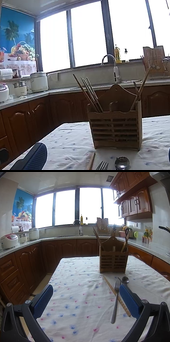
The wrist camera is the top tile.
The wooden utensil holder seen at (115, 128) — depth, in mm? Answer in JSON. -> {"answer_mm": 384}
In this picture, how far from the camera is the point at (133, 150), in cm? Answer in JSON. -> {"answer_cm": 36.0}
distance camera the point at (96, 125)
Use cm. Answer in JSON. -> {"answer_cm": 41.1}
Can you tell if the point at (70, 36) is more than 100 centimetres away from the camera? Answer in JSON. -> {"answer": true}
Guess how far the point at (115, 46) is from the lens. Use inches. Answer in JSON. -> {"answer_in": 83.0}
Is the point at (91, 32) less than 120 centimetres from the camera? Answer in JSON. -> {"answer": false}
